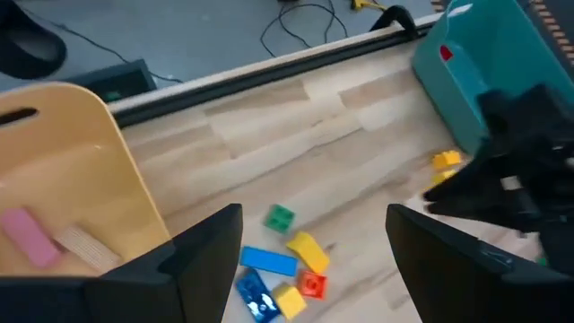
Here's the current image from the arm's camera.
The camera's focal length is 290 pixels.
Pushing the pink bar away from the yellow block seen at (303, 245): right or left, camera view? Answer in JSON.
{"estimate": "left"}
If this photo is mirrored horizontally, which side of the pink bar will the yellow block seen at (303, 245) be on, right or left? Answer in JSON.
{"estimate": "left"}
